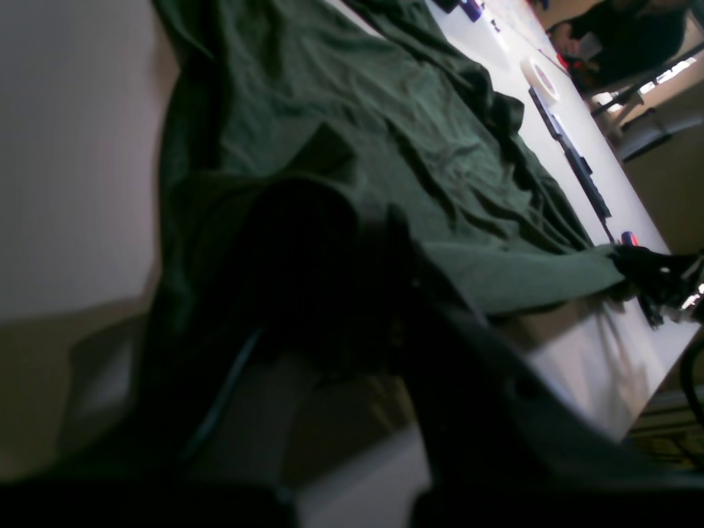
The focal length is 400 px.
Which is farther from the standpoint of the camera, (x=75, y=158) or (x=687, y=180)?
(x=687, y=180)

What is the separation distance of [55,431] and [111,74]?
6.52 inches

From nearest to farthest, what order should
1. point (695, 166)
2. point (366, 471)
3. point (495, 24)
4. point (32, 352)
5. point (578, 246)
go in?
point (32, 352)
point (366, 471)
point (578, 246)
point (495, 24)
point (695, 166)

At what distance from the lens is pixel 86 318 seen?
149 mm

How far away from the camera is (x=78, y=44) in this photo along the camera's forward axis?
0.196 meters

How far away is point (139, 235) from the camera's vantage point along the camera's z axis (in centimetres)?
17.5

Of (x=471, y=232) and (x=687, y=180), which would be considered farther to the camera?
(x=687, y=180)

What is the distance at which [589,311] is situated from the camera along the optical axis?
0.477 meters

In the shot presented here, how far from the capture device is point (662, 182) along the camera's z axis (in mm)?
2089

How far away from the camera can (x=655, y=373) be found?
543mm

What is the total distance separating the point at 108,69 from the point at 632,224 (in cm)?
102.1

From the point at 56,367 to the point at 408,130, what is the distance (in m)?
0.319

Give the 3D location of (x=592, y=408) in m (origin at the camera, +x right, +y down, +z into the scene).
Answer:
(0.229, 0.138, 0.371)

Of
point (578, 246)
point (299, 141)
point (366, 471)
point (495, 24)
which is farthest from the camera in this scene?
point (495, 24)

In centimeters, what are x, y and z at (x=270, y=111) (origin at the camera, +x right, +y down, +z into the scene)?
(-5.2, -9.8, 25.7)

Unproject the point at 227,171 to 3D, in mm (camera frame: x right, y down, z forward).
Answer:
(-65, -49, 213)

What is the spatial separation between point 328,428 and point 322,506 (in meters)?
0.032

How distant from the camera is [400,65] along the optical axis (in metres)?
0.412

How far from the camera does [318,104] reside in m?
0.293

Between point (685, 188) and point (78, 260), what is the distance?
2651 millimetres

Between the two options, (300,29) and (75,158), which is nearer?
(75,158)

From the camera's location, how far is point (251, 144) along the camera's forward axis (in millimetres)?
235

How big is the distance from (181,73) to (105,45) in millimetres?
37
